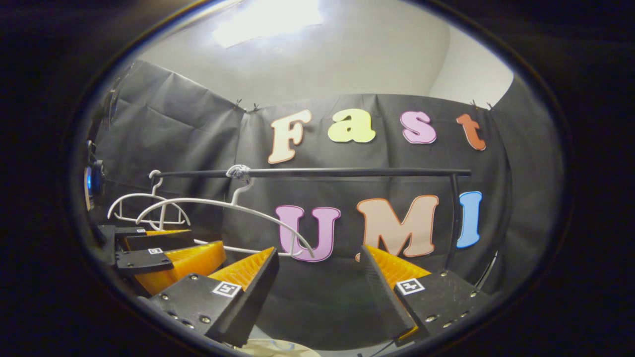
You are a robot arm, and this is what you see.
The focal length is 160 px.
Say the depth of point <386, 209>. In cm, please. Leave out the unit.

55.5

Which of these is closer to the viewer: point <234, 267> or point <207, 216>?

point <234, 267>

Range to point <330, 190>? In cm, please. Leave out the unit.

65.3

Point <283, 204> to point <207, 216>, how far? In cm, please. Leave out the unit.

38.9

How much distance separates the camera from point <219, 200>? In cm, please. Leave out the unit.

64.8

